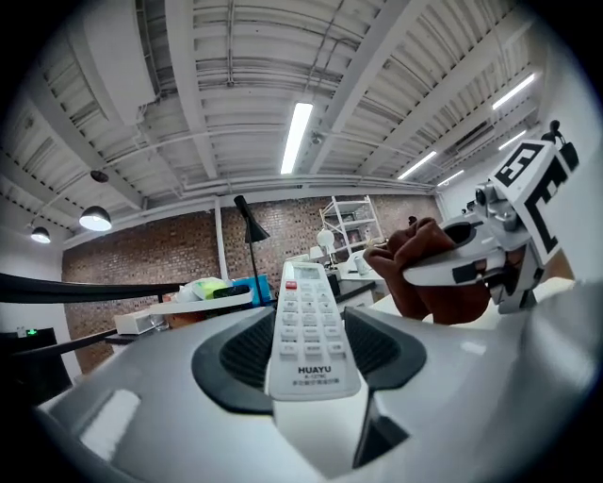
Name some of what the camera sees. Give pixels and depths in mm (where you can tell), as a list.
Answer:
- white remote control (307, 324)
- cloth (403, 249): 132 mm

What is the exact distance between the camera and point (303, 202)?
10.324 feet

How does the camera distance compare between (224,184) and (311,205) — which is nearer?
(224,184)

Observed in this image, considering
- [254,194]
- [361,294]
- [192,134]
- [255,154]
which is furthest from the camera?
[254,194]

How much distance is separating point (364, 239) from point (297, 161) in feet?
7.53

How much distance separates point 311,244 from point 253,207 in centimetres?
141.5

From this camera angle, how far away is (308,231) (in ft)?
9.82

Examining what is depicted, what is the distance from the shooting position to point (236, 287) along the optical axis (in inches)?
19.05

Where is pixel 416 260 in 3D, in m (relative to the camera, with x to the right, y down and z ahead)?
(0.114, 0.023, 0.124)

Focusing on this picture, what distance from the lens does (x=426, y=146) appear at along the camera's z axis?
2818 millimetres

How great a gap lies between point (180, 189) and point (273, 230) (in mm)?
1961

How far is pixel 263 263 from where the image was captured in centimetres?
255.3

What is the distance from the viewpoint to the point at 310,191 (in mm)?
3245

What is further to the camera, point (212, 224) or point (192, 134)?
point (212, 224)

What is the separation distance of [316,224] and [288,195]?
88.2cm

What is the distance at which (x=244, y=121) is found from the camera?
1606 mm

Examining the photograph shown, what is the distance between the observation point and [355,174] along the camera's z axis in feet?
11.76

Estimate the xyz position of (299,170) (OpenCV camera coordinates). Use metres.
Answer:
(-0.143, -1.541, 3.043)
